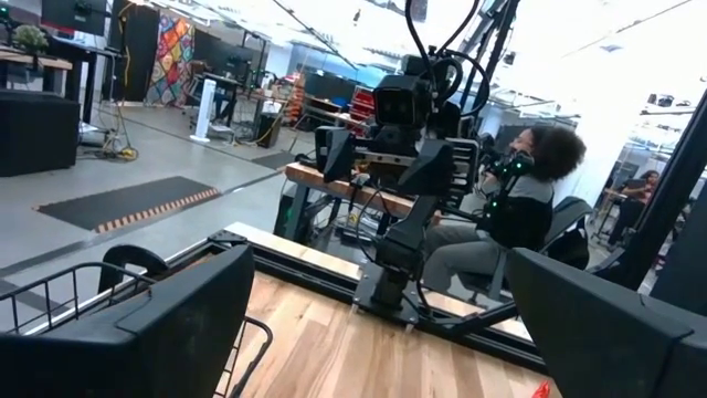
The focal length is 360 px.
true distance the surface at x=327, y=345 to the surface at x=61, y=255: 2.1 m
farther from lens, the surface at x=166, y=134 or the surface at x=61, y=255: the surface at x=166, y=134
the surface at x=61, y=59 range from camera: 3.3 m
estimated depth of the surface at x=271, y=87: 5.7 m
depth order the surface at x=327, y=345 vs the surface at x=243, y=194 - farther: the surface at x=243, y=194
